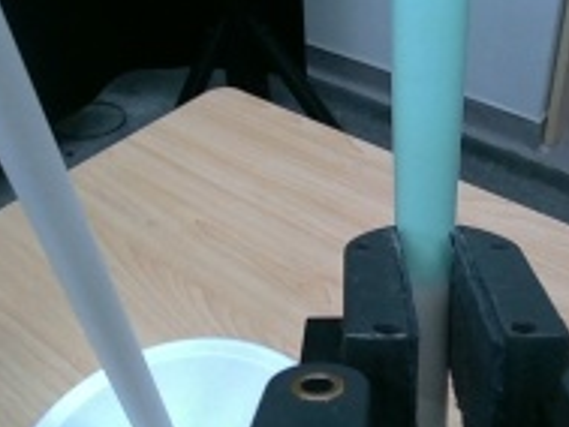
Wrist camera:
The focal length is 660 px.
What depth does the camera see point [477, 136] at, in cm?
166.2 centimeters
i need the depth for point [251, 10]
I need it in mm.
1615 millimeters
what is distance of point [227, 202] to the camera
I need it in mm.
603 millimeters
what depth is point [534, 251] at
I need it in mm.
510 millimeters
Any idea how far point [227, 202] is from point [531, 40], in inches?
44.1 inches
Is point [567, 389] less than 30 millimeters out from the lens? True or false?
false
